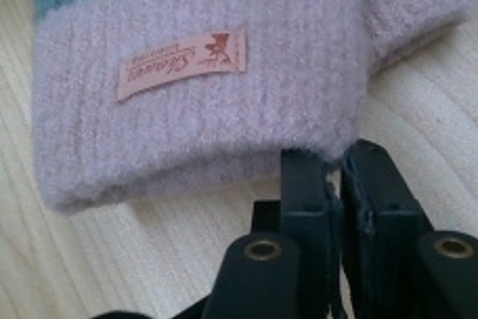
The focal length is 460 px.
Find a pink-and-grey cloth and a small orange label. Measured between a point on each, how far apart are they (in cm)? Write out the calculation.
Pink-and-grey cloth: pixel (231, 1), depth ≈ 11.2 cm
Small orange label: pixel (206, 53), depth ≈ 10.8 cm
Offset in the image plane ≈ 1.5 cm
Depth offset = 11.2 − 10.8 = 0.4 cm
Total distance = √(offset in the image plane² + depth offset²) = √(1.5² + 0.4²) = 1.6 cm
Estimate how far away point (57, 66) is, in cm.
11.5
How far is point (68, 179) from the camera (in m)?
0.109
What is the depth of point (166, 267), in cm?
12.5
